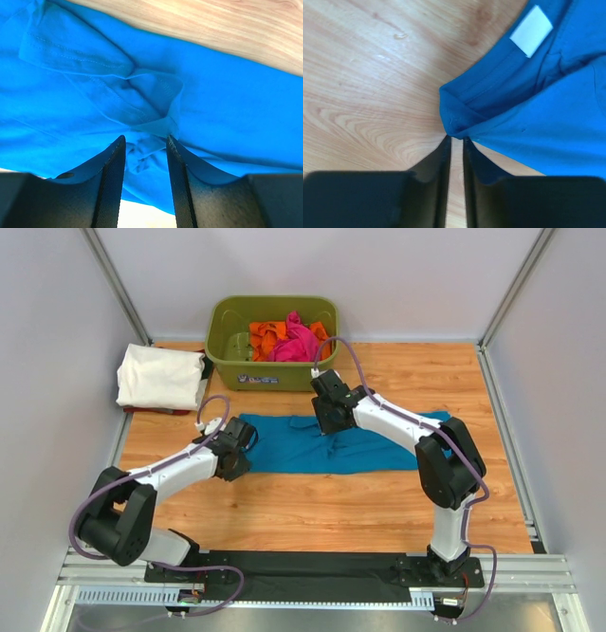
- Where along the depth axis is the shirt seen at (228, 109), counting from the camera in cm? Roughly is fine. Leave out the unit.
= 19
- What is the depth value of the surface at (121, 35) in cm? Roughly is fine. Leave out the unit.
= 17
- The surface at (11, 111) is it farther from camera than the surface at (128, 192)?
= No
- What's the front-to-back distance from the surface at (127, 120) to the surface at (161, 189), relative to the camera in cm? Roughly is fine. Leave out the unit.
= 3
